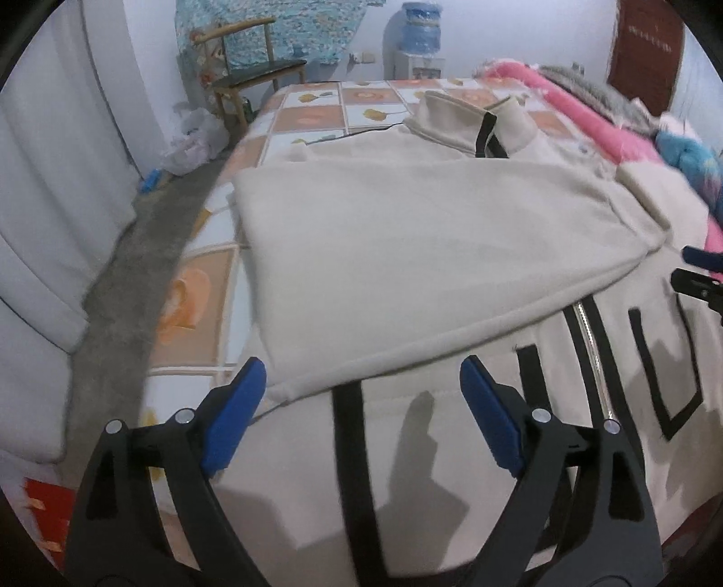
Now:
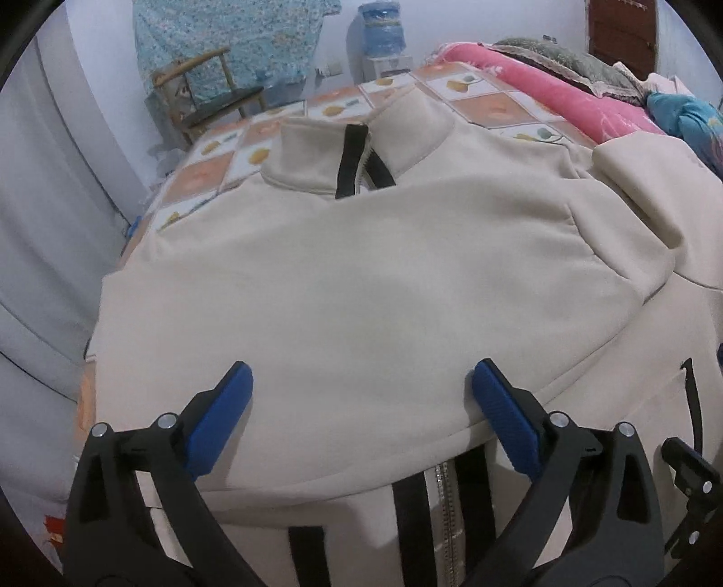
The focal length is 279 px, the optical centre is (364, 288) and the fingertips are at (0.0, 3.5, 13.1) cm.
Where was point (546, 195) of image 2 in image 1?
[596, 186]
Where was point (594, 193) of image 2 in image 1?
[619, 192]
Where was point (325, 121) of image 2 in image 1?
[469, 104]
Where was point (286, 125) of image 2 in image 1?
[435, 97]
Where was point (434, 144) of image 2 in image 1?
[528, 140]
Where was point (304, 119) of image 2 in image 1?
[453, 98]
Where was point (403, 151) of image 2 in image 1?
[512, 139]
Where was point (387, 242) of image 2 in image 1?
[521, 189]
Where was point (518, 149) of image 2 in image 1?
[570, 155]
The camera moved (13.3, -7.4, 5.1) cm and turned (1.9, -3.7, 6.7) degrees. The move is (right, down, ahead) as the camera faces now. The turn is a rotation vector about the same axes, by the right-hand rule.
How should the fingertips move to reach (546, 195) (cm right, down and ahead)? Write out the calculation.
Match in image 1: (596, 186)
Lens distortion: too large to triangulate
Estimated depth ≈ 14.7 cm
Right of the camera ≈ 12.0 cm
Down from the camera ≈ -6.1 cm
Offset = (right, down, depth) - fingertips = (12.0, -6.1, 14.7) - (0.0, 3.5, 13.1) = (12.0, -9.6, 1.6) cm
Would closing now pinch that exact spot? no
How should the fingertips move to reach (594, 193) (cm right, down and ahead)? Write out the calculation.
Match in image 1: (619, 192)
Lens distortion: too large to triangulate
Estimated depth ≈ 14.1 cm
Right of the camera ≈ 16.8 cm
Down from the camera ≈ -6.8 cm
Offset = (right, down, depth) - fingertips = (16.8, -6.8, 14.1) - (0.0, 3.5, 13.1) = (16.8, -10.3, 1.0) cm
Would closing now pinch that exact spot? no
